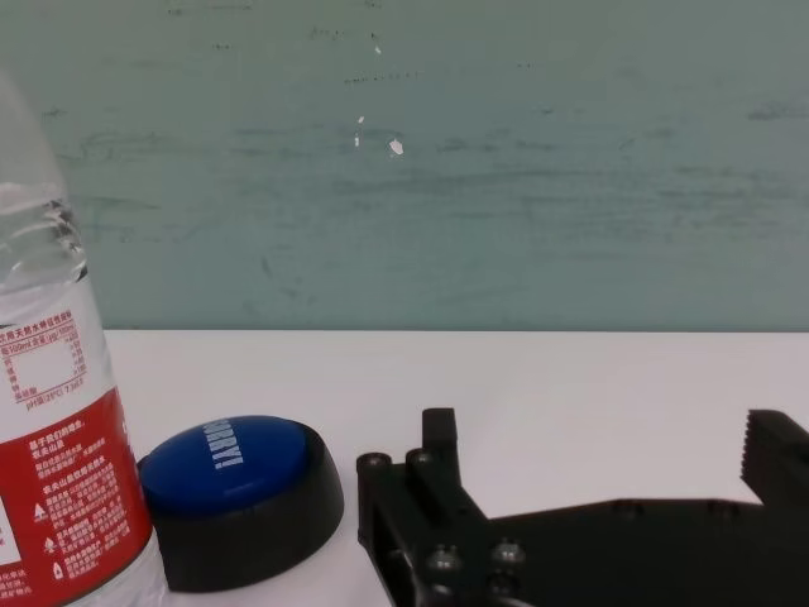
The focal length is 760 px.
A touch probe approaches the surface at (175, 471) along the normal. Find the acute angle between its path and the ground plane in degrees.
around 74°
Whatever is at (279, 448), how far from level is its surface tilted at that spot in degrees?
around 15°
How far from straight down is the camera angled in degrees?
around 71°
